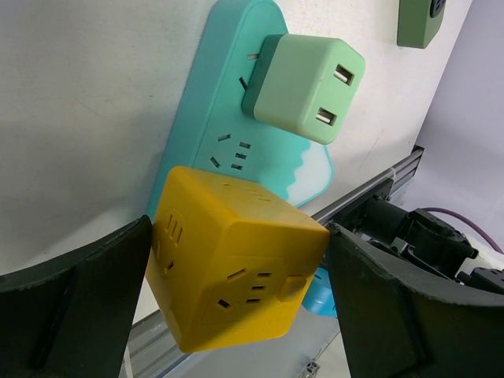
[request] Which side of the teal socket block located at (307, 76) would I tap, left or right as seen in the image, to move it farther from the teal power strip?
[reply] left
[request] Tapping the teal power strip on its left side as the camera sees it: will that move the teal power strip away from the teal socket block located at (307, 76)?
[reply] no
